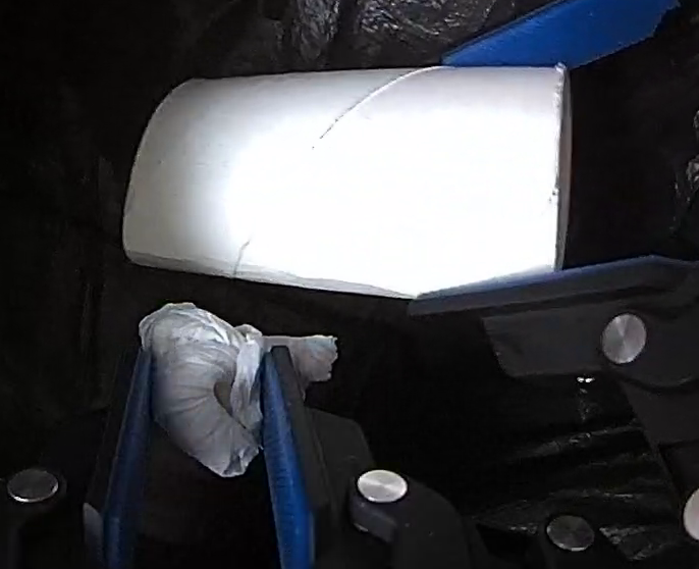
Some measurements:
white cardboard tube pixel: [342, 179]
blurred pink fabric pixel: Not in view
